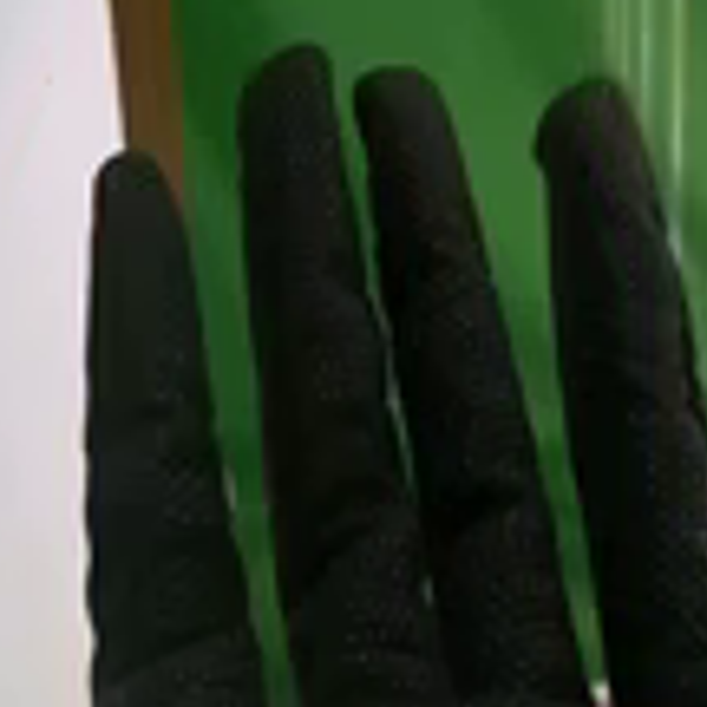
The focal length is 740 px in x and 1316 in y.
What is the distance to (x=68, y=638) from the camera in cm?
37.4

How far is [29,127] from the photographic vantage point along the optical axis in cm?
35.1

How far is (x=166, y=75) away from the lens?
0.467 metres

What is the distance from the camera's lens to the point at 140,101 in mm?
438

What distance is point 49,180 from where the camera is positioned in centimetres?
36.2

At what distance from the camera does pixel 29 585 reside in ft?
1.146

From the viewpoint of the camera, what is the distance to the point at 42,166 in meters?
0.359
